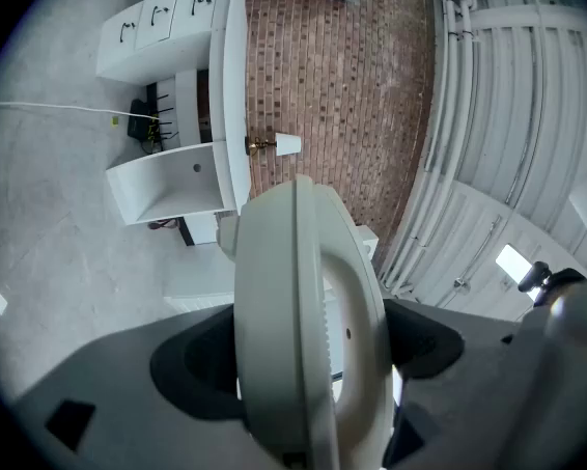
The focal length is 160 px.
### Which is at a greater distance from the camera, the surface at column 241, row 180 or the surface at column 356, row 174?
surface at column 356, row 174

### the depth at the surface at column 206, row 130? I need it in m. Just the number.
0.91

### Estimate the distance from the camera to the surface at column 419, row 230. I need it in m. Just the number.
1.51

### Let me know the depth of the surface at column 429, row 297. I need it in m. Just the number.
1.67

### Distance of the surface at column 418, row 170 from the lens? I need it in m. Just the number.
1.36

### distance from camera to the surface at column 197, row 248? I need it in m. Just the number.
1.37

